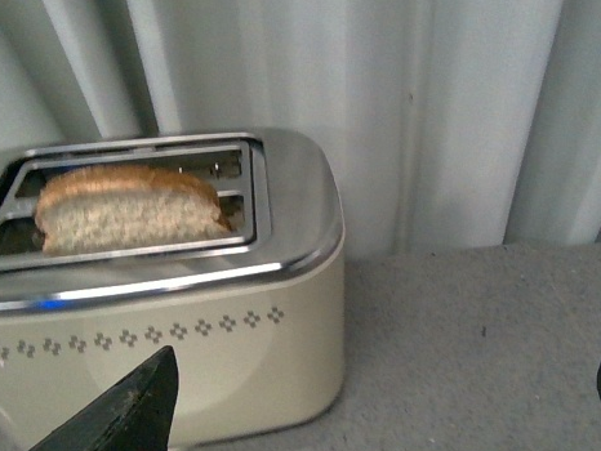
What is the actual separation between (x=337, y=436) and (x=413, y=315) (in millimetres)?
140

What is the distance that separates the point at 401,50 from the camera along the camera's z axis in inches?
17.50

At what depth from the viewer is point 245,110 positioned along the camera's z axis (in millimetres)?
470

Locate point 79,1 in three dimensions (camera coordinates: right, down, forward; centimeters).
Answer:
(-15.4, -15.7, 37.5)

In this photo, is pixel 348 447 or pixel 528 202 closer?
pixel 348 447

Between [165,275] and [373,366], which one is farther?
[373,366]

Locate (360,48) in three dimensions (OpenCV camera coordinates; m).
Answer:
(0.048, -0.141, 0.412)

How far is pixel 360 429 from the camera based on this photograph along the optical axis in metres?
0.384

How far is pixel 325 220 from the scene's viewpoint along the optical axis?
29.3 cm

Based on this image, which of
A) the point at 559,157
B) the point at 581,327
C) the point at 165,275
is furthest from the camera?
the point at 559,157

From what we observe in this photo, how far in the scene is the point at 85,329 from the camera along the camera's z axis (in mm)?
275

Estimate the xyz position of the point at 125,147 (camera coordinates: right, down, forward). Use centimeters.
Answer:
(-12.1, -5.4, 36.7)

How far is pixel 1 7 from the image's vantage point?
1.256ft

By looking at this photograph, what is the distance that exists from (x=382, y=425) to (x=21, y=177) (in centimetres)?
30.8

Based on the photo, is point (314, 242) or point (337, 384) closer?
point (314, 242)

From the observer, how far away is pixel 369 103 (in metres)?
0.450

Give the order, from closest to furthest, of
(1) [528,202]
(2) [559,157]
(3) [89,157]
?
(3) [89,157] → (2) [559,157] → (1) [528,202]

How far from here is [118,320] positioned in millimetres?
274

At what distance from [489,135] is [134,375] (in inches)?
17.10

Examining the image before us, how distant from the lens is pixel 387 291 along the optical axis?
1.628 feet

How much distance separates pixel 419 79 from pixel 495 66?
2.89 inches

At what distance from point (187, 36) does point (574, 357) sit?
0.415 meters

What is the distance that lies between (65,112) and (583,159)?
18.82 inches
